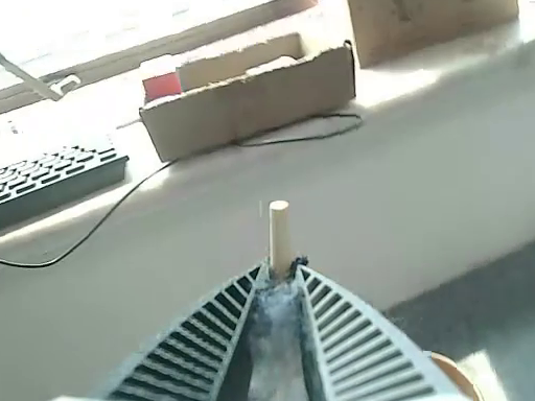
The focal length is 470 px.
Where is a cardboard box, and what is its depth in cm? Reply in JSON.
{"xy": [243, 93], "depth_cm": 39.7}
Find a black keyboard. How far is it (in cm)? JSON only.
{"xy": [25, 189], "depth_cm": 38.6}
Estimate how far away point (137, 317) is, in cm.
47.7
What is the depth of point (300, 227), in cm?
49.2
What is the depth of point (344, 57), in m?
0.405
